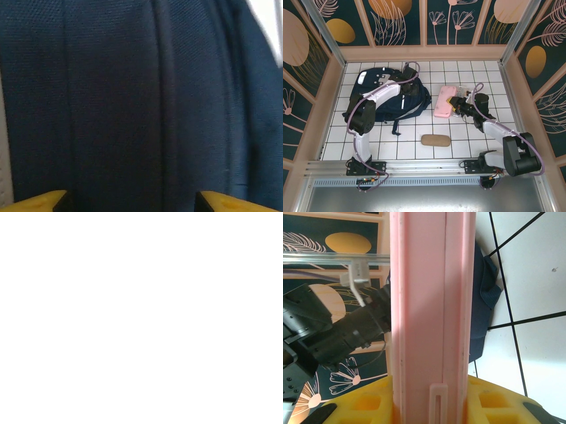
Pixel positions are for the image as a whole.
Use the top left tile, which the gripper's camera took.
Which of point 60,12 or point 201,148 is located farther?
point 201,148

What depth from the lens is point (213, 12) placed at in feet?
0.410

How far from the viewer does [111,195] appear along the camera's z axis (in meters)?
0.097

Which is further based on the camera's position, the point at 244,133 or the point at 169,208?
the point at 244,133

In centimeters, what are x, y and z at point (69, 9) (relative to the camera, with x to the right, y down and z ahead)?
(-2.6, -3.5, 9.4)

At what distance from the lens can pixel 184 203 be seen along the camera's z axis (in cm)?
11.1

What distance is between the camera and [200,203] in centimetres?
8.8

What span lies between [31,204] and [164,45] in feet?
0.229

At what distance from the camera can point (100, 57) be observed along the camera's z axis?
0.096 meters

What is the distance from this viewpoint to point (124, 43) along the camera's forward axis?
9.7 centimetres

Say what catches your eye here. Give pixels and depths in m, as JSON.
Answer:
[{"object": "student bag", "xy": [117, 94], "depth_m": 0.097}]

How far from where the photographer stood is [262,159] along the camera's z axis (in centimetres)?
13.0

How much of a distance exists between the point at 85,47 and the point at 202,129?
0.061 metres

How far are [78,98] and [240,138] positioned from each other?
79 millimetres

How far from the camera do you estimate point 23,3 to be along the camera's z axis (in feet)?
0.296

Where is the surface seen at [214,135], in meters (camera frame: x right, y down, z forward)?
(0.033, 0.013, 0.118)

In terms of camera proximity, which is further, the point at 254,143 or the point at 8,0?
the point at 254,143

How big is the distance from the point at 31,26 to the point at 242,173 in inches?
4.44
